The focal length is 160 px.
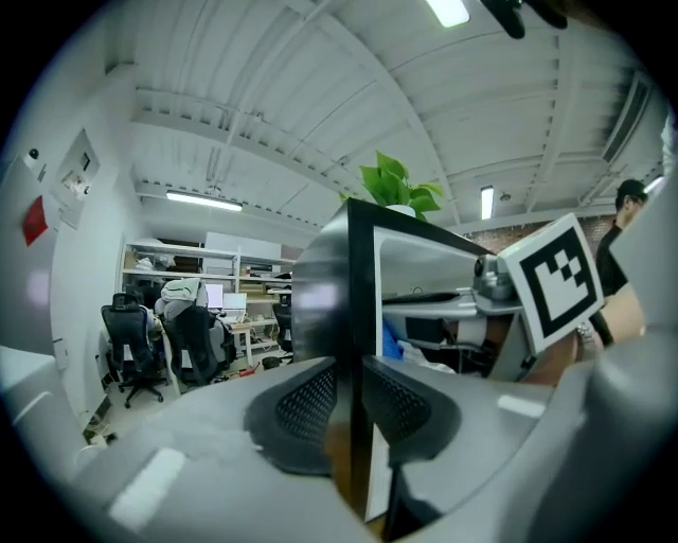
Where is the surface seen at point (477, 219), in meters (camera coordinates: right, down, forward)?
(3.235, -1.394, 3.138)

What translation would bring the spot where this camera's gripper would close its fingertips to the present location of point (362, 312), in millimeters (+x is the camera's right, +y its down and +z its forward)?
(5, -27, 4)

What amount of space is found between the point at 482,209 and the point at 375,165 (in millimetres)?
2034

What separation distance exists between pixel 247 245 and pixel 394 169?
13.297ft

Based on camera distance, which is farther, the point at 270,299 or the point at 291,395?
the point at 270,299

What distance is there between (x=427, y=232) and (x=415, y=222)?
0.065ft

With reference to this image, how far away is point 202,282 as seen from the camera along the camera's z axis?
3.673 feet

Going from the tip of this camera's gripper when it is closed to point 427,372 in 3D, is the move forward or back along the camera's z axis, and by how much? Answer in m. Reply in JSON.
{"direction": "back", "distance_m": 0.035}

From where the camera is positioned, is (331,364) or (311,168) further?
(311,168)

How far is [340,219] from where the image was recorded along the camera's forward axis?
12.9 cm

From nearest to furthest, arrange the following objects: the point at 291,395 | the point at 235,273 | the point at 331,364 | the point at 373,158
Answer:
the point at 291,395 < the point at 331,364 < the point at 373,158 < the point at 235,273

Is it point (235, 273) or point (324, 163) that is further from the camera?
point (235, 273)

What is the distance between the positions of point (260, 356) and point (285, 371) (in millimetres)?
3134

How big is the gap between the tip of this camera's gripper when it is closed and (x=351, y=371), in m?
0.021

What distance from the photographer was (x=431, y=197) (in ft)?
1.019

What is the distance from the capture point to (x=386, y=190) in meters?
0.300

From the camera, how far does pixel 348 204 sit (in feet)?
0.391

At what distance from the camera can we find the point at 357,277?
0.115 m

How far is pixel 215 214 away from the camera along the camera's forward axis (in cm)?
269.9

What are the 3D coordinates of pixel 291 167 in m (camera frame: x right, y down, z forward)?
(-0.713, -1.468, 1.856)

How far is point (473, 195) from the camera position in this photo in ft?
7.747

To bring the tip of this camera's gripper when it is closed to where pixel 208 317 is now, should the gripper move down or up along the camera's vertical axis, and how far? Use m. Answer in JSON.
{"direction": "down", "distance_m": 0.293}

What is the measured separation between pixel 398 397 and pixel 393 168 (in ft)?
1.197

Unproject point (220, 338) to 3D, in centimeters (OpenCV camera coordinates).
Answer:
(-115.7, 58.8, 122.0)

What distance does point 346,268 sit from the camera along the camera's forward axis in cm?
11.5

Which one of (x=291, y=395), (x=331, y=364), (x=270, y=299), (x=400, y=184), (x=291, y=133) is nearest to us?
(x=291, y=395)

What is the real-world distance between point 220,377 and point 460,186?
439.2 cm
